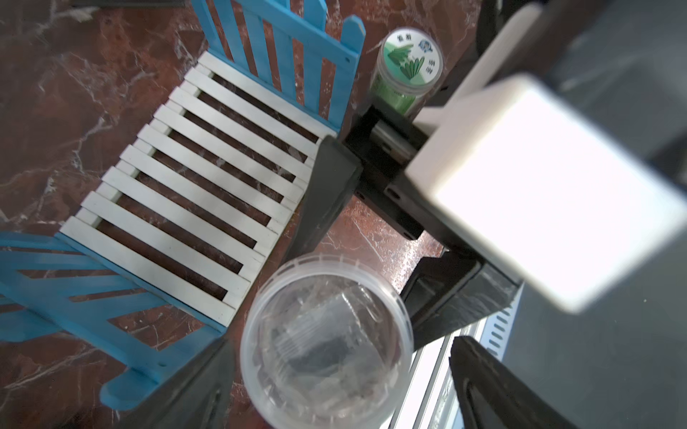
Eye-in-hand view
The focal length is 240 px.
Operator: In the wrist image, what vertical offset does the green can at (409,67) have from the end effector's pointing axis?
A. 104 mm up B. 104 mm down
Robot: A
Operator: To center the gripper on the green can at (409,67), go left or right?
A. right B. left
Robot: A
Operator: Along the viewing direction, how far away is the green can at (409,67)?
A. 1104 mm B. 576 mm C. 301 mm
Robot: C
